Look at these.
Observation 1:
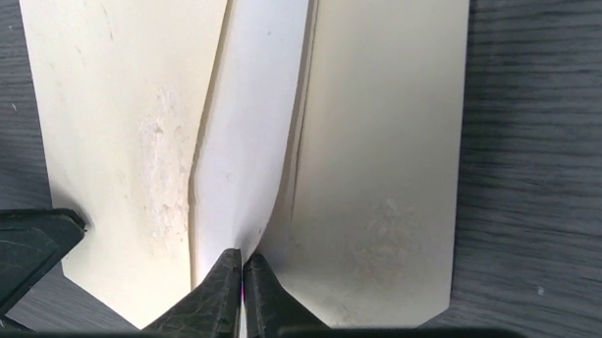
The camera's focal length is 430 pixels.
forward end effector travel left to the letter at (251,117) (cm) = 1.6
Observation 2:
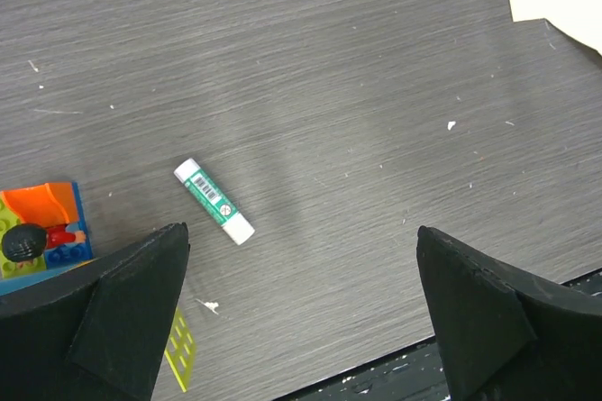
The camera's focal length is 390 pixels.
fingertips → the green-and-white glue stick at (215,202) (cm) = 18.6
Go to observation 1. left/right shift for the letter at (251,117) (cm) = right by 0.4
